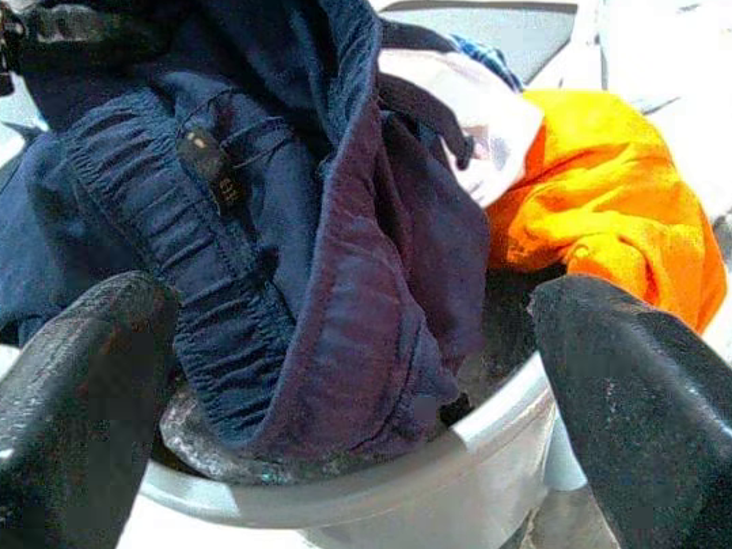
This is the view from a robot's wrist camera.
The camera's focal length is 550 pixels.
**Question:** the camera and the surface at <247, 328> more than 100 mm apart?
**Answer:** yes

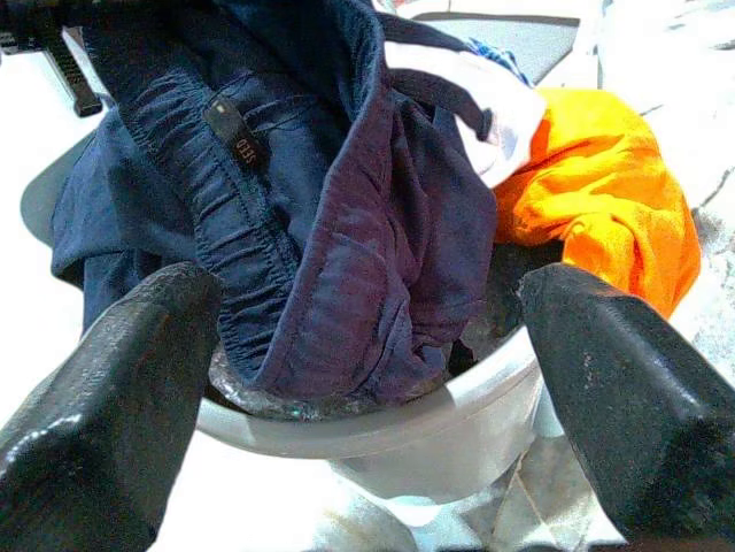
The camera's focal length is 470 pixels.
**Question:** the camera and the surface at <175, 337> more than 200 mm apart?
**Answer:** no

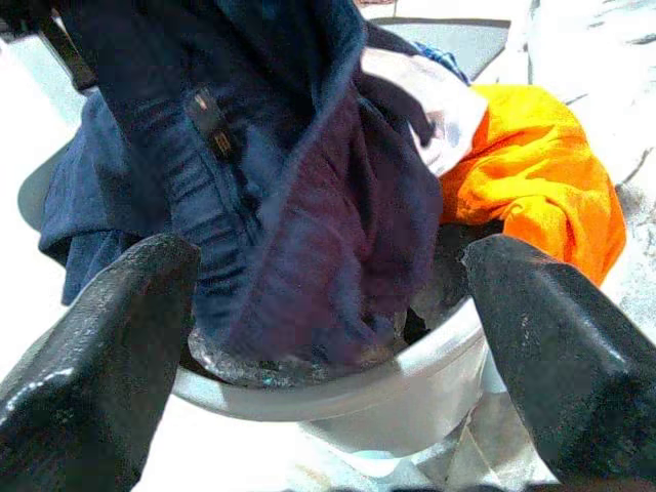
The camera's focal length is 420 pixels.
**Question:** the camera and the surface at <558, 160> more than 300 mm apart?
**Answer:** no

